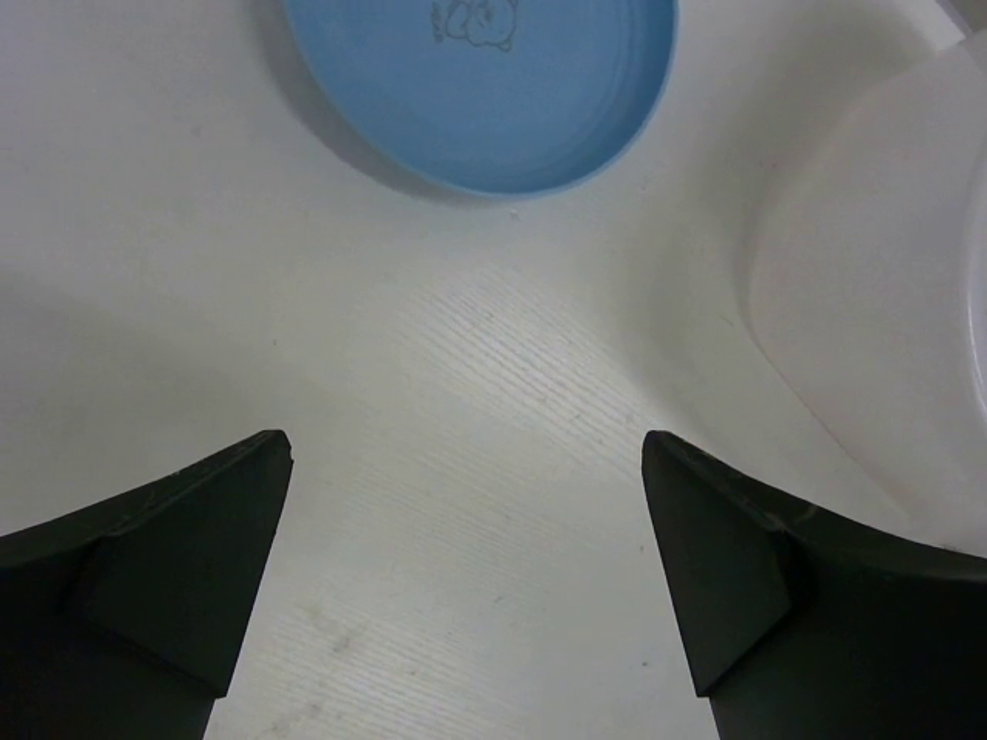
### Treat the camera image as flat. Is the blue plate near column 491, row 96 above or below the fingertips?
In the camera image, the blue plate near column 491, row 96 is above the fingertips.

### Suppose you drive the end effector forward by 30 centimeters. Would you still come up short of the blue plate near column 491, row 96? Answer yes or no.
no

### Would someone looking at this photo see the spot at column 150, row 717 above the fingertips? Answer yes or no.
No.

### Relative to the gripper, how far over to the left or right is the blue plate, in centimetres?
Around 0.3 centimeters right.

